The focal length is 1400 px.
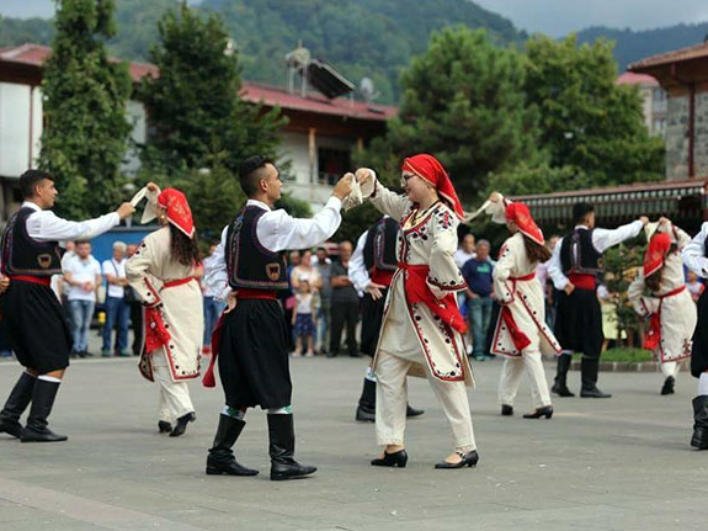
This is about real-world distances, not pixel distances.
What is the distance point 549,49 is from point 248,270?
57752 millimetres

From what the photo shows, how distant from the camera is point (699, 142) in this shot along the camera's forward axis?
3850 cm

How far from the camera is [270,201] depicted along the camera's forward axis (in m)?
8.95

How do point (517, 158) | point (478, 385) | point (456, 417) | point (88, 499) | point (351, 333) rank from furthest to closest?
point (517, 158), point (351, 333), point (478, 385), point (456, 417), point (88, 499)

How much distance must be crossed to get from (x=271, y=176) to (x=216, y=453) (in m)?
1.78

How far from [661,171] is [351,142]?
14.8 meters

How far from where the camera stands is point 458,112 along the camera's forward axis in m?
50.7

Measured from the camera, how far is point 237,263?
8.76 m

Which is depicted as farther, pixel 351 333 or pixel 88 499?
pixel 351 333

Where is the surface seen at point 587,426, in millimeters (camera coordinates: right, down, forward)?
(2012, 1387, 12077)

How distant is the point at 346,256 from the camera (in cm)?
2447

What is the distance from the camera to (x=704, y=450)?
10289 mm

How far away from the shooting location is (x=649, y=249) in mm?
16151

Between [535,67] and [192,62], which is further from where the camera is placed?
[535,67]

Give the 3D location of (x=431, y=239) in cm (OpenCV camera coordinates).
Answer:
(52, -17, 932)

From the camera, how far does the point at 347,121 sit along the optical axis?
57374 mm

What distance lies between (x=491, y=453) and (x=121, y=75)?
34745mm

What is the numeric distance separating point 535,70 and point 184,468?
5687cm

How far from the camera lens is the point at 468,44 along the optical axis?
53201 millimetres

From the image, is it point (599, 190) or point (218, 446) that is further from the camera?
point (599, 190)

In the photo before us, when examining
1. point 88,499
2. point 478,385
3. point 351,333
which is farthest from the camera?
point 351,333

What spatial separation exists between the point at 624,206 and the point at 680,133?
8.84 m

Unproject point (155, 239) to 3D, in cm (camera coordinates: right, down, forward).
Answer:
(-163, -21, 1150)
